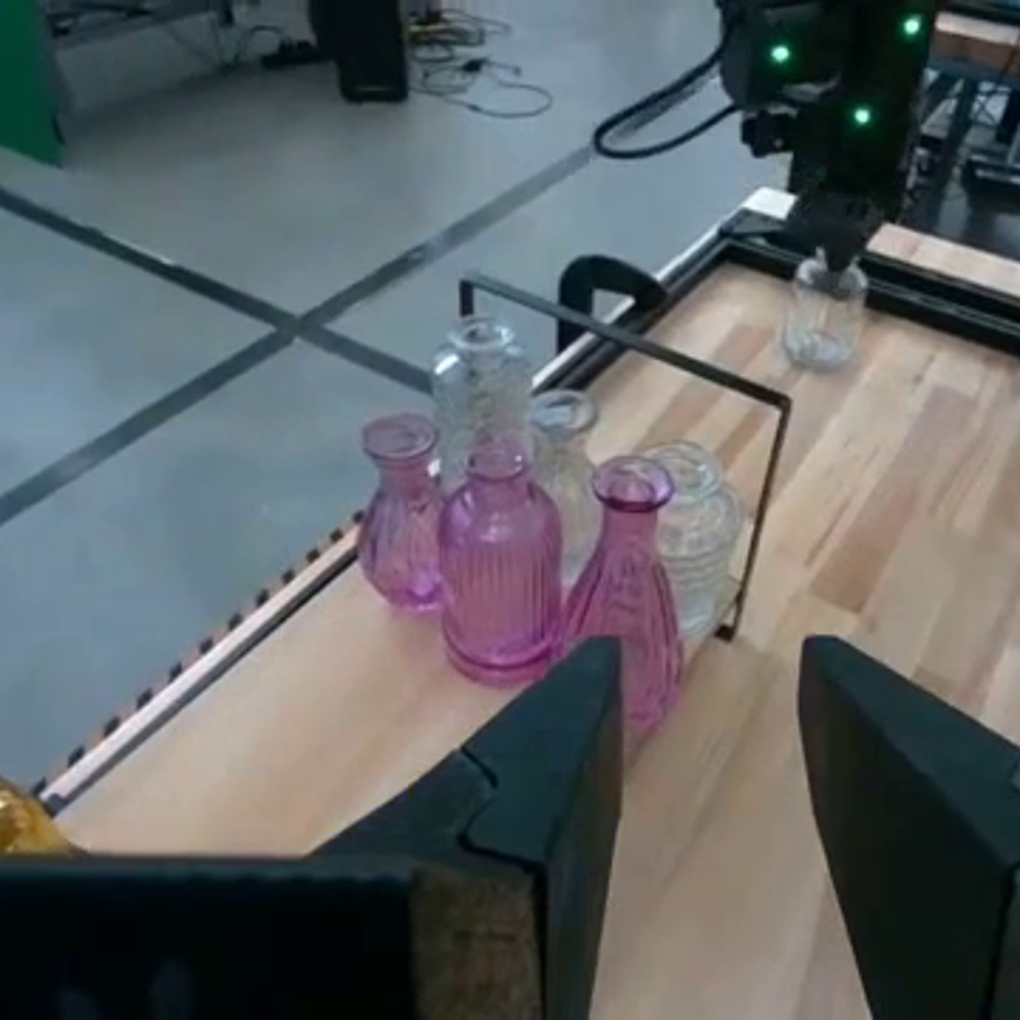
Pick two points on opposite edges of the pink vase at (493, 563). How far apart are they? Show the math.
True size ≈ 5.7 cm
Endpoints: (440, 565), (559, 561)
Apparent size = √((559 - 440)² + (565 - 561)²) = 119 px
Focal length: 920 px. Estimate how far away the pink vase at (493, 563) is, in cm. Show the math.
Depth = focal length · true size / apparent size = 920 · 5.7 / 119 = 44.1 cm
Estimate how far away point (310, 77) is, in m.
3.52
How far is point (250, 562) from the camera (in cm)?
172.8
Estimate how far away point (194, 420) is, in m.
2.02
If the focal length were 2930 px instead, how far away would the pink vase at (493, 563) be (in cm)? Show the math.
Depth = focal length · true size / apparent size = 2930 · 5.7 / 119 = 140.3 cm
